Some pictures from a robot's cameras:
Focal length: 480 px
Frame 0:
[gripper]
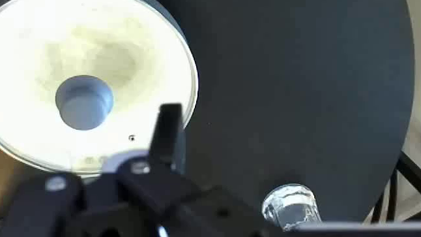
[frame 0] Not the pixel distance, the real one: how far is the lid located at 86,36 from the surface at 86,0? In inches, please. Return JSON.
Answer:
{"result_in": 2.0}
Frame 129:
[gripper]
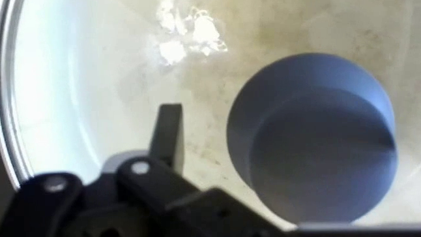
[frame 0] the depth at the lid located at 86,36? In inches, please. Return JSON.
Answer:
{"result_in": 24.3}
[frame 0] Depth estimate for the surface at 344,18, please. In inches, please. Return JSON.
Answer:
{"result_in": 25.7}
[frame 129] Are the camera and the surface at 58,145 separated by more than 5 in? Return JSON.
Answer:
{"result": true}
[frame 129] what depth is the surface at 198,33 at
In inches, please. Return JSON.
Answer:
{"result_in": 10.7}
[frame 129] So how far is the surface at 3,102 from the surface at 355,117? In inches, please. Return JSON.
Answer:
{"result_in": 6.0}
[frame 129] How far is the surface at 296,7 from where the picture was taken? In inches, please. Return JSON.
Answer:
{"result_in": 10.4}
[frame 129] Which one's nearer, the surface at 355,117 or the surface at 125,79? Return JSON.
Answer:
{"result": "surface at 355,117"}
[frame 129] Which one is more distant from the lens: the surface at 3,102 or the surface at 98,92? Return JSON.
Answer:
{"result": "surface at 98,92"}
